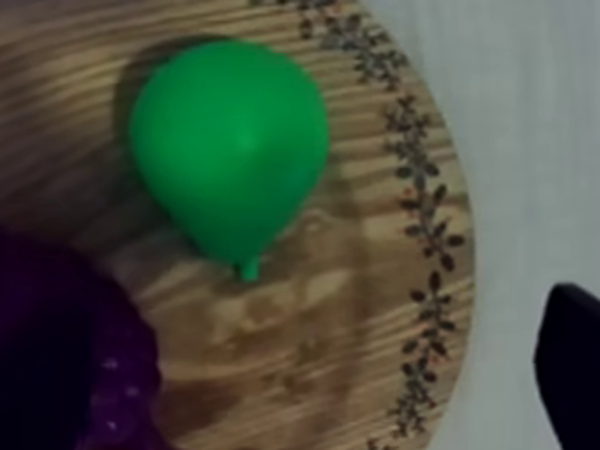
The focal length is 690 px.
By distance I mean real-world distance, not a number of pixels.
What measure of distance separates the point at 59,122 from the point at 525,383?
26.9 centimetres

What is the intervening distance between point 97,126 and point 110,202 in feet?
0.10

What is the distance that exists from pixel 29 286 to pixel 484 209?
0.21 metres

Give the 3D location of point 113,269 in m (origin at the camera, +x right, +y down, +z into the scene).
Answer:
(-0.077, 0.019, 0.276)

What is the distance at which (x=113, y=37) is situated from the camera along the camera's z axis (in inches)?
10.19

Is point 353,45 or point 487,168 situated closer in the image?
point 353,45

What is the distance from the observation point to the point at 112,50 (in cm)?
26.0

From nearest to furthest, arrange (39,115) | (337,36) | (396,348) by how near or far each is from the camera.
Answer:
(39,115) → (337,36) → (396,348)

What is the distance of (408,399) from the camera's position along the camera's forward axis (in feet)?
1.06

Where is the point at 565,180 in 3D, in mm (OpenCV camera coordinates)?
(139, -22, 339)

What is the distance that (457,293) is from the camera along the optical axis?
0.32 m

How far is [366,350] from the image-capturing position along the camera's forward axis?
12.34 inches

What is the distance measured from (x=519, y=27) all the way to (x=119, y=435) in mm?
263

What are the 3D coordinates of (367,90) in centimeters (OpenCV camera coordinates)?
(2.9, -5.8, 29.0)

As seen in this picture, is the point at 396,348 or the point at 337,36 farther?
the point at 396,348

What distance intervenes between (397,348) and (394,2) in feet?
0.53

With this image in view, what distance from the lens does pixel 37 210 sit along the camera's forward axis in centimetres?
26.2

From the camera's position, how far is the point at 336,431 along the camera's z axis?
0.32 metres

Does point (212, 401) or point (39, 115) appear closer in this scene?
point (39, 115)

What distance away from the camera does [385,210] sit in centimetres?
30.4

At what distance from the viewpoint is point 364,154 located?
29.7 centimetres

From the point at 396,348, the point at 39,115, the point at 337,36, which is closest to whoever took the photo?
the point at 39,115

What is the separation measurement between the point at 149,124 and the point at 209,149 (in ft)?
0.08
